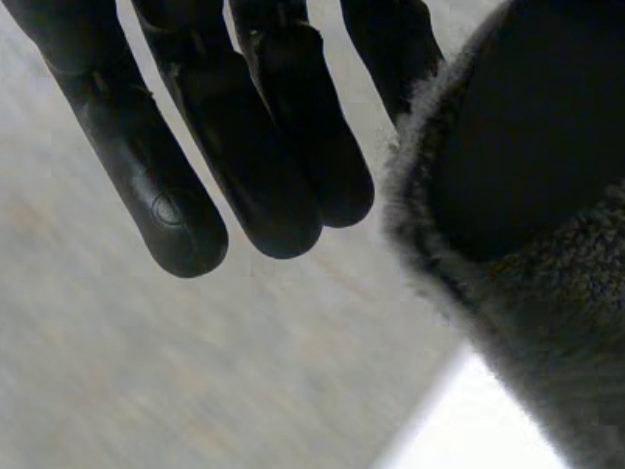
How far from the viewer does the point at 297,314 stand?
0.59 metres

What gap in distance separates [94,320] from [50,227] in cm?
9.4

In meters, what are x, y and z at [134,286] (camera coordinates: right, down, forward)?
(-0.164, 0.049, 0.576)

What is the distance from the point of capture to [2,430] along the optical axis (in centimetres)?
55.3

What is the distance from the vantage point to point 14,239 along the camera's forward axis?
567mm

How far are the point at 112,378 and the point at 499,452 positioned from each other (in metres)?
0.35

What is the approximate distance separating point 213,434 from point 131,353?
108 mm

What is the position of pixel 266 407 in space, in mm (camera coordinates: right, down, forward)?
(-43, 166, 581)

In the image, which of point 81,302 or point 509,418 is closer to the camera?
point 509,418

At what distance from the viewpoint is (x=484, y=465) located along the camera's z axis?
0.42 meters

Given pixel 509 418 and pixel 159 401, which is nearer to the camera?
pixel 509 418

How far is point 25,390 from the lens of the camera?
21.96 inches

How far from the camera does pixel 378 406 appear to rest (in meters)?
0.59

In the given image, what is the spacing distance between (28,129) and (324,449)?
0.41 metres

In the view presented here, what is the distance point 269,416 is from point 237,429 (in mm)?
32

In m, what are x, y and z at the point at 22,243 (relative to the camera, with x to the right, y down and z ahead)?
(-0.262, 0.008, 0.568)

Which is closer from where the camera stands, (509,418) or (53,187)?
(509,418)

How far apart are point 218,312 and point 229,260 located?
0.05 metres

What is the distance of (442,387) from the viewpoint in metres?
0.60

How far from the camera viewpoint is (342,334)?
1.956 ft

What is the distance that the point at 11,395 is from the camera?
1.825 ft
